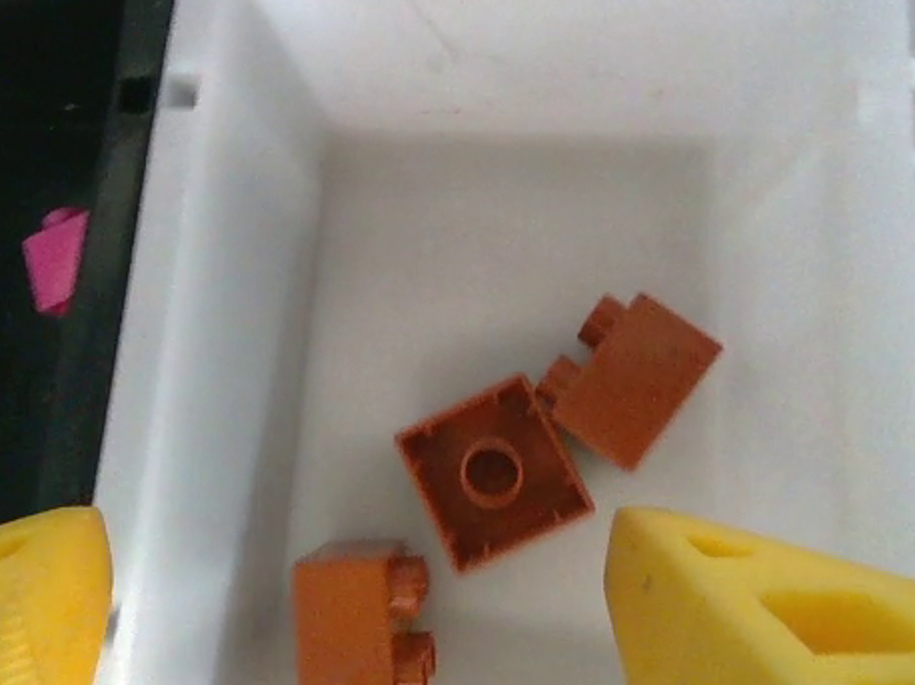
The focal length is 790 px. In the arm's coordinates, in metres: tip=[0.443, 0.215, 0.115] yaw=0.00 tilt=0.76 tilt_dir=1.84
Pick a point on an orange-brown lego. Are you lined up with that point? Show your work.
Orange-brown lego: at (488, 462)
Spot straight below the gripper: (444, 517)
Offset right in the image ≈ 0.009 m
Offset up in the image ≈ 0.011 m
Image right, in the arm's axes = (cos(yaw), sin(yaw)) = (cos(0.00), sin(0.00)) = (1.000, 0.000)
Image up, in the arm's axes = (-sin(yaw), cos(yaw)) = (0.000, 1.000)
Move = offset right × image right + offset up × image up = 0.009 × (1.000, 0.000) + 0.011 × (0.000, 1.000) = (0.009, 0.011) m
Goal = tip + move = (0.443, 0.215) + (0.009, 0.011) = (0.452, 0.226) m
Length of the move = √(0.009² + 0.011²) = 0.014 m
Lined up (within 0.02 m)? 0.014 < 0.02, so yes
